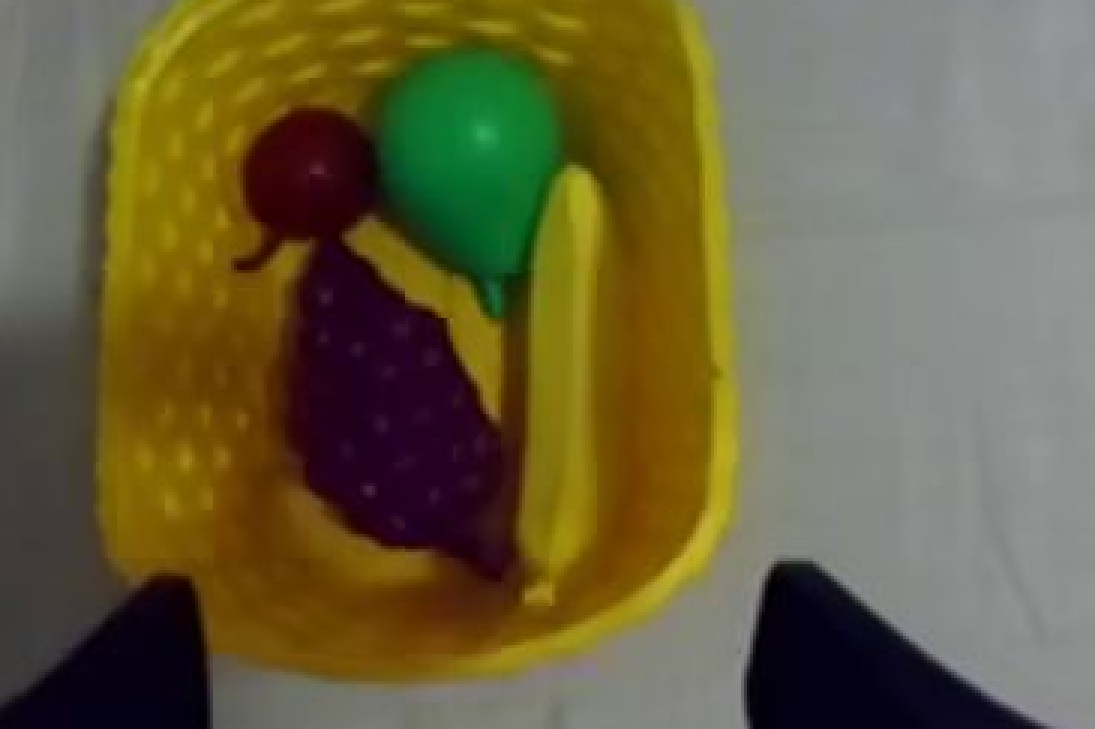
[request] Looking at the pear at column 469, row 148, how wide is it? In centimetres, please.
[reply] Around 6.4cm.
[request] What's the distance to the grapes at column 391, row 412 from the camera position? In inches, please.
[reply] Around 15.3in.
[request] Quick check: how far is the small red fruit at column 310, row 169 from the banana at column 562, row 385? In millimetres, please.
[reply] Around 125mm.
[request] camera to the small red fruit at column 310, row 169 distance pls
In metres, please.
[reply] Around 0.426m.
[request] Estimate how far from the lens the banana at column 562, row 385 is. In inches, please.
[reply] Around 14.9in.
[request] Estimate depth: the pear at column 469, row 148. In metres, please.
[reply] Around 0.402m.
